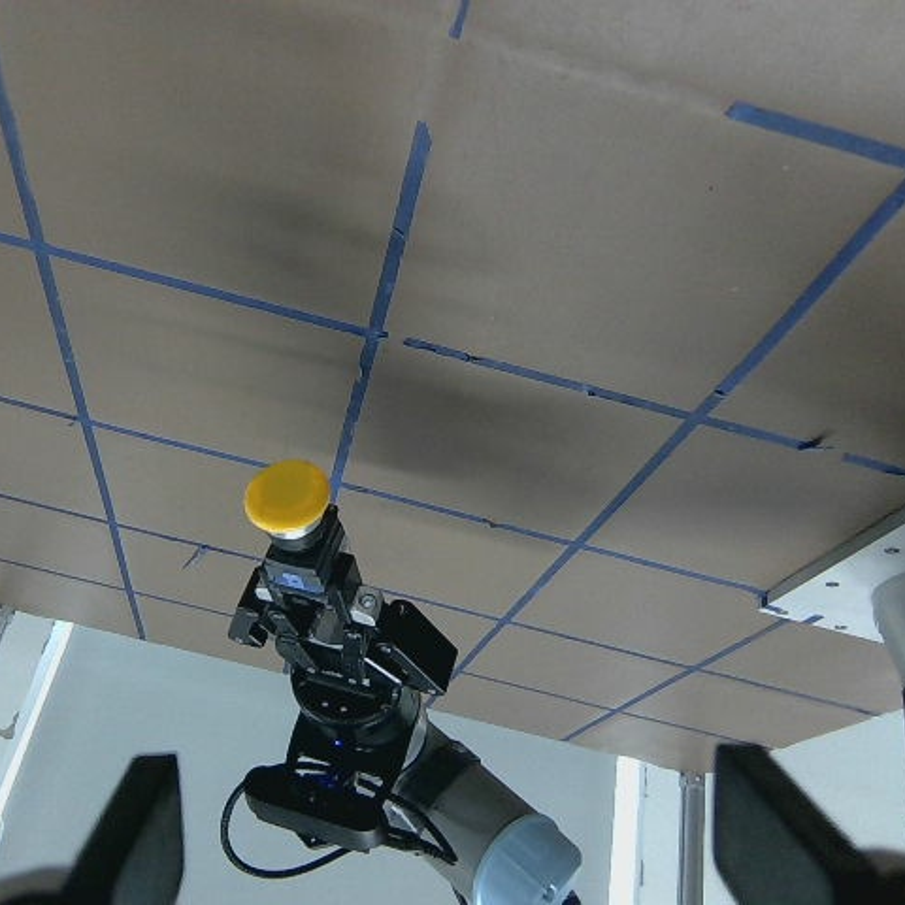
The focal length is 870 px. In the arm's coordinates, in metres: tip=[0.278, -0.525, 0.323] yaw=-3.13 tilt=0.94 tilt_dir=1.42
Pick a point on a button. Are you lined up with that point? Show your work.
Button: at (287, 496)
Where the gripper would land if lowered vertically: above the image
Offset right in the image ≈ -0.089 m
Offset up in the image ≈ -0.196 m
Image right, in the arm's axes = (cos(yaw), sin(yaw)) = (cos(-3.13), sin(-3.13)) = (-1.000, -0.012)
Image up, in the arm's axes = (-sin(yaw), cos(yaw)) = (0.012, -1.000)
Move = offset right × image right + offset up × image up = -0.089 × (-1.000, -0.012) + (-0.196) × (0.012, -1.000) = (0.087, 0.197) m
Goal = tip + move = (0.278, -0.525) + (0.087, 0.197) = (0.365, -0.328) m
Length of the move = √(0.087² + 0.197²) = 0.215 m
Lined up (within 0.02 m)? 0.215 ≥ 0.02, so no
